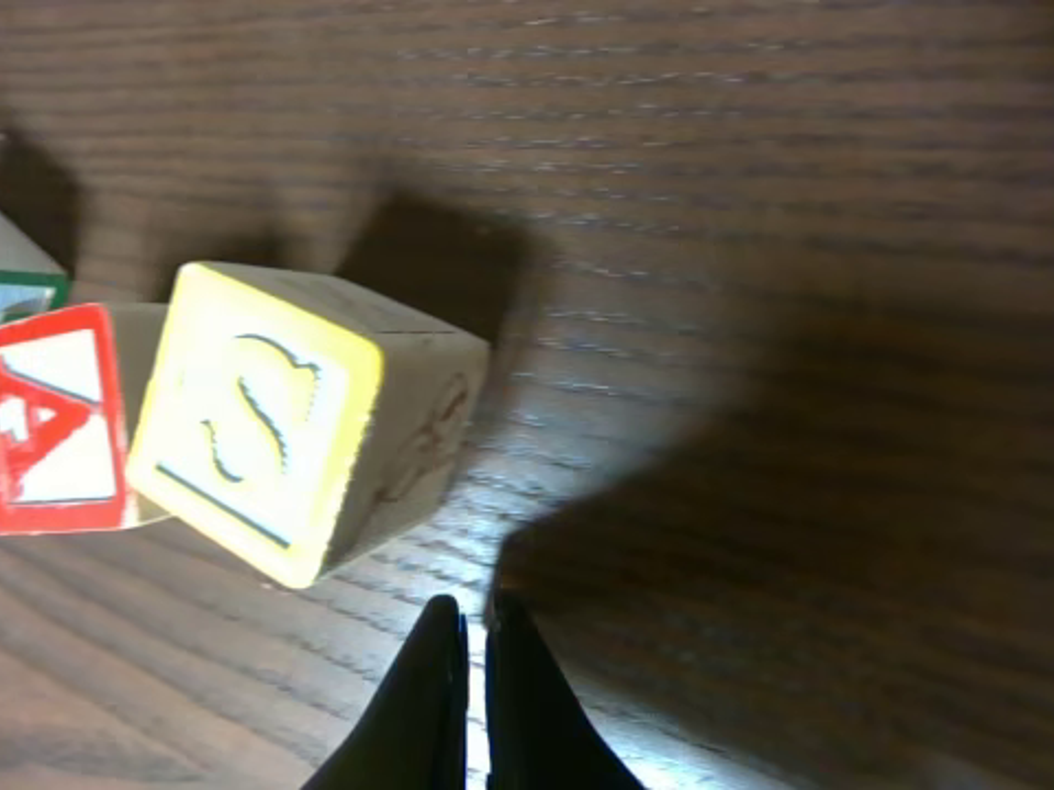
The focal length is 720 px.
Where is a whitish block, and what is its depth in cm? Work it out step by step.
Pixel: (60, 365)
Edges: (66, 308), (66, 532)
Size in pixels = 532 - 308 = 224 px
Actual size ~ 2.9 cm
Distance from the camera = focal length * actual size / size in pixels = 720 * 2.9 / 224 = 9.3 cm
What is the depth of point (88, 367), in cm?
8.9
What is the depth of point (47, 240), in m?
0.135
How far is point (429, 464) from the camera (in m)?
0.094
